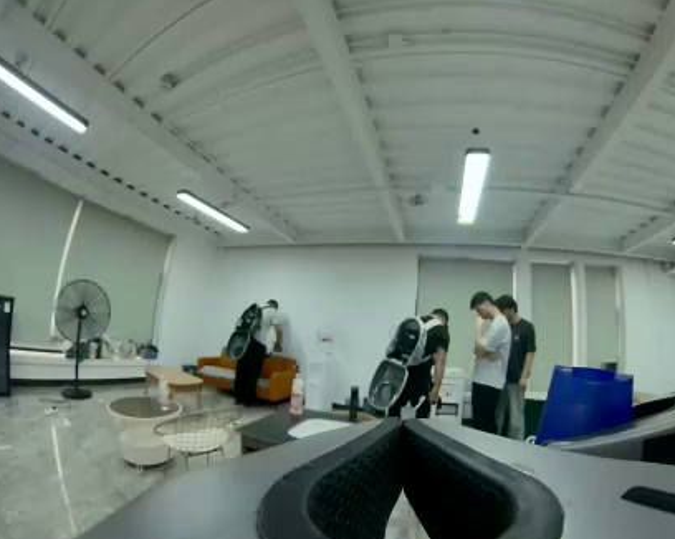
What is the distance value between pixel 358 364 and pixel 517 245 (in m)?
3.007

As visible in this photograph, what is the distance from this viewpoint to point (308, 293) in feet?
14.015

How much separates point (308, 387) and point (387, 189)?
284.7 cm

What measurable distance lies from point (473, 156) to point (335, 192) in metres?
1.794

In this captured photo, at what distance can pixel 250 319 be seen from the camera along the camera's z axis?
11.292 feet

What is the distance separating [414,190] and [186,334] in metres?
4.720

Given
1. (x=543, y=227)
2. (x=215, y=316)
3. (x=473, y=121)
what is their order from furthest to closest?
1. (x=215, y=316)
2. (x=543, y=227)
3. (x=473, y=121)

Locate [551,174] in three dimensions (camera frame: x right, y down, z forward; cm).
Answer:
(202.9, -101.8, 183.2)

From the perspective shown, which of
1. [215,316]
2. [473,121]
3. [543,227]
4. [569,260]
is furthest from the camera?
[215,316]

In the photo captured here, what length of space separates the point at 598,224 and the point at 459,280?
2.203 metres

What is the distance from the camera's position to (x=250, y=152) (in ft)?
8.255

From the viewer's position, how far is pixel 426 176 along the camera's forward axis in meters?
2.429

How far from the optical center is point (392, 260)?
3.929 meters

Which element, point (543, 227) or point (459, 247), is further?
point (459, 247)

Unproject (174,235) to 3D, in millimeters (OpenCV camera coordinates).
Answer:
(-2991, -655, 4395)

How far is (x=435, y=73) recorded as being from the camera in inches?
53.34

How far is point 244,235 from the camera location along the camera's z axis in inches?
200.08

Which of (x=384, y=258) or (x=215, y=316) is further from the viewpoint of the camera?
(x=215, y=316)

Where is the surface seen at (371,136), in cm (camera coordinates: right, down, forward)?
(23.8, -108.4, 191.7)

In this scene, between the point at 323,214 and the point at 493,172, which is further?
the point at 323,214

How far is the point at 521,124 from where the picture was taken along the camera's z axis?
1.480m

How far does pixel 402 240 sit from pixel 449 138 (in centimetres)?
192.5

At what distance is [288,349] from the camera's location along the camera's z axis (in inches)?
160.46
